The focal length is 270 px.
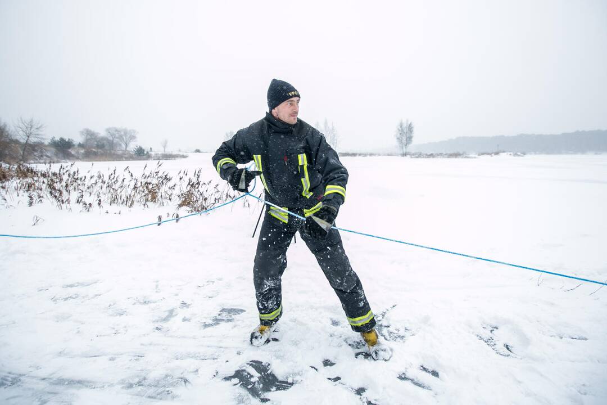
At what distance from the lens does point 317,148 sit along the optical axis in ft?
7.44

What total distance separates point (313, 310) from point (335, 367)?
76cm

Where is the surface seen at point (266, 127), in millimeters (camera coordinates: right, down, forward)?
(-324, -656, 2336)

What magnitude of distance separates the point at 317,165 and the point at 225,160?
2.86 feet

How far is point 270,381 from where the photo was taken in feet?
6.26

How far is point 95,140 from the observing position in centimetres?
6003

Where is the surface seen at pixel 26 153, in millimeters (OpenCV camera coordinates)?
(-24498, -4294, 23406)

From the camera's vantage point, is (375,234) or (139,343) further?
(375,234)

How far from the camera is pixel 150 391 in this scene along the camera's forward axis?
1.80 meters

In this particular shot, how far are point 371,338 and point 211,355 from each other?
1.30m

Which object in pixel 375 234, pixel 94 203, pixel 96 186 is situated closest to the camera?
pixel 375 234

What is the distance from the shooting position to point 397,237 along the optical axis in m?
4.75

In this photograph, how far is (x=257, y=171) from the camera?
2.35 meters

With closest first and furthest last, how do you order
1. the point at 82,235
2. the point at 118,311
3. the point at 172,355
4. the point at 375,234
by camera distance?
1. the point at 172,355
2. the point at 118,311
3. the point at 82,235
4. the point at 375,234

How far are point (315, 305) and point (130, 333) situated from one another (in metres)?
1.74

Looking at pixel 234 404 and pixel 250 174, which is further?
pixel 250 174

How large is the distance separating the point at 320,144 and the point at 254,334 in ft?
5.66

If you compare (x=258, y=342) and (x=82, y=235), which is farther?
(x=82, y=235)

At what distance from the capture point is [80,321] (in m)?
2.49

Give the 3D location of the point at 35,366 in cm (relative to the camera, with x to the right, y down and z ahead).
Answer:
(-199, 121, 196)

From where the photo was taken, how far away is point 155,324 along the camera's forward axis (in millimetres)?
2498

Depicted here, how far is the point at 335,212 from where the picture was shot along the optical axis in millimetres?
2000

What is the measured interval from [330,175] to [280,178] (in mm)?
436
